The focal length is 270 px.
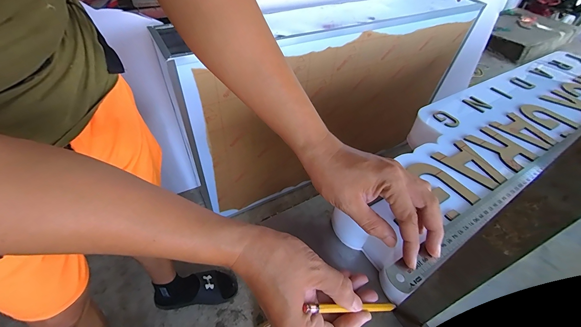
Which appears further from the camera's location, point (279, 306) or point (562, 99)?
point (562, 99)

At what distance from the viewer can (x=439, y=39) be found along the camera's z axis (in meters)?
1.052

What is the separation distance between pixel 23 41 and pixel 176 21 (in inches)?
6.89

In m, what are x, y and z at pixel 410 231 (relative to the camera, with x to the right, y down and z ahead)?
(0.114, 0.065, 0.259)

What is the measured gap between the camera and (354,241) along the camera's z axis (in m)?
0.339

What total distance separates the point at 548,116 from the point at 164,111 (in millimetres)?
1101

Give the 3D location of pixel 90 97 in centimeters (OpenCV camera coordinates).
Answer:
(-32.3, -10.6, 44.2)

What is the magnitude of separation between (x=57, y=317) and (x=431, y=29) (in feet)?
4.392

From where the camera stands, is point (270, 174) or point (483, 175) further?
point (270, 174)

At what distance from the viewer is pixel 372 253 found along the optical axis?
0.328 metres

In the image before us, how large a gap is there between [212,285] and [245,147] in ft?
1.687

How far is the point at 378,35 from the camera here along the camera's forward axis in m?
0.928

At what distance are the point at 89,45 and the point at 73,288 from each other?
41.3 cm

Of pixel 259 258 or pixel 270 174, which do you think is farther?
pixel 270 174

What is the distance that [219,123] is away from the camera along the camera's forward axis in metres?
0.850

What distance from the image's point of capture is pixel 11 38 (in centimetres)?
28.5

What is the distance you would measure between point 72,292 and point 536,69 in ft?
3.458

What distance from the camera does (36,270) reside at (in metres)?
0.430

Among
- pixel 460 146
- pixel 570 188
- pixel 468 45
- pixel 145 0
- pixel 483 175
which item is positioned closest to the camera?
pixel 570 188

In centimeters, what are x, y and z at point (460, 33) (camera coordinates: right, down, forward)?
(66.7, -51.1, 107.3)

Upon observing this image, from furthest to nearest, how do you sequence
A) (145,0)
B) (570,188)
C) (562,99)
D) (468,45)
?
(468,45)
(145,0)
(562,99)
(570,188)

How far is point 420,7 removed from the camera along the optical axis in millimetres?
1082

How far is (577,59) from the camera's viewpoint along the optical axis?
25.68 inches
